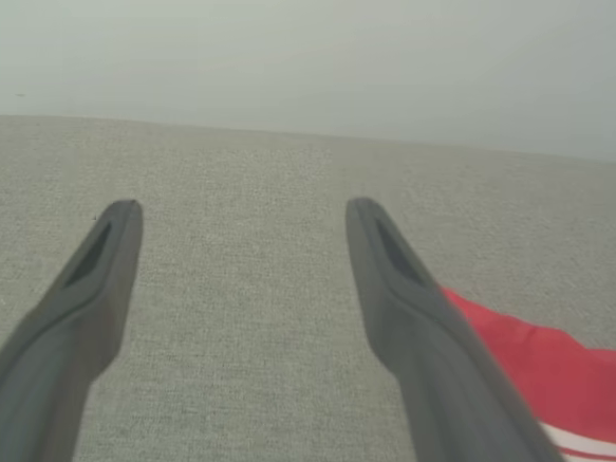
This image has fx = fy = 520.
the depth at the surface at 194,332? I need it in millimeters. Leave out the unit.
264

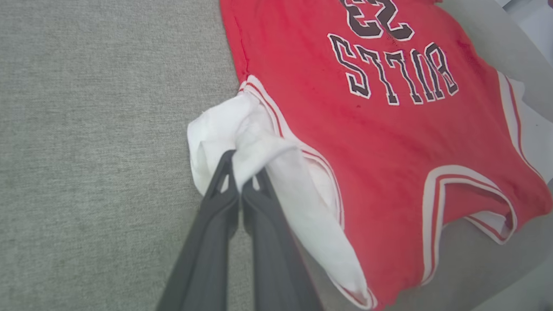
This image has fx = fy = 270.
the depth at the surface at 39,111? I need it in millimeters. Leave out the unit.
135

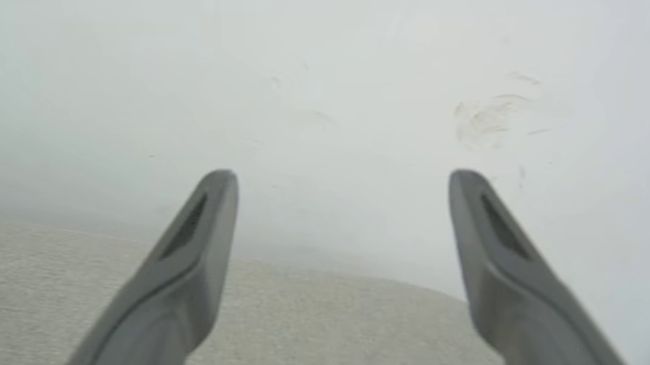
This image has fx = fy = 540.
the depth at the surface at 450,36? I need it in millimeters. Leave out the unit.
534

